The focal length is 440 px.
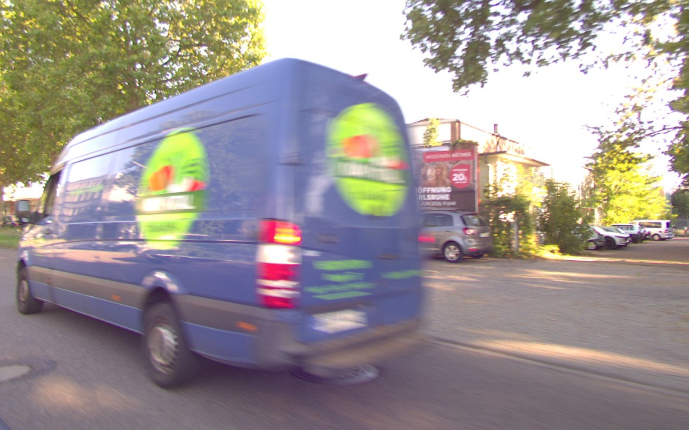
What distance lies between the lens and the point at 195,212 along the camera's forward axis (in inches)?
138

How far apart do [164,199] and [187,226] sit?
49cm

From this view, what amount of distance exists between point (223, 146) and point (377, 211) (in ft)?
5.32

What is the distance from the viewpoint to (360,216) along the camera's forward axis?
94.6 inches

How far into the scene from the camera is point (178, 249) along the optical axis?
3533mm

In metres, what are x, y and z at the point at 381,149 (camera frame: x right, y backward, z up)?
(0.20, -2.40, 0.35)

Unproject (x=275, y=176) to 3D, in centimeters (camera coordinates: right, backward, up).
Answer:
(-46, -292, 25)

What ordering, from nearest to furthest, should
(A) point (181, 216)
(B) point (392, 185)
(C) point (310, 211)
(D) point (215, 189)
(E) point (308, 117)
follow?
(B) point (392, 185) → (C) point (310, 211) → (E) point (308, 117) → (D) point (215, 189) → (A) point (181, 216)

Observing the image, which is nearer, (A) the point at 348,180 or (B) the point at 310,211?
(A) the point at 348,180

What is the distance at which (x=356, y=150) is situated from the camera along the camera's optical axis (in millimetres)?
2494

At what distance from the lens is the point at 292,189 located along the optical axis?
2790 millimetres

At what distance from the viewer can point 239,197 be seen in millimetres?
3189

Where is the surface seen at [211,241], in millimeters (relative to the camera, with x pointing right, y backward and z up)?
(-973, -3254, -190)

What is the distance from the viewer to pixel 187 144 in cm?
375

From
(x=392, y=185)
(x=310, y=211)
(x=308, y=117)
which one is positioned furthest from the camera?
(x=308, y=117)

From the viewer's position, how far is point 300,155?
2812mm

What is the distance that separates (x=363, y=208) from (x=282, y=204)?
65cm

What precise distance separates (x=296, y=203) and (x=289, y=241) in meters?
0.23

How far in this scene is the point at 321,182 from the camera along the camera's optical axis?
264 centimetres

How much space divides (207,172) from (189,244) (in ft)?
1.86

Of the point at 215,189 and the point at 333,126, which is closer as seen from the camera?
the point at 333,126

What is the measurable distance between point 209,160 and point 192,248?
69 cm

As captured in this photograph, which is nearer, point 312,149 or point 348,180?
point 348,180
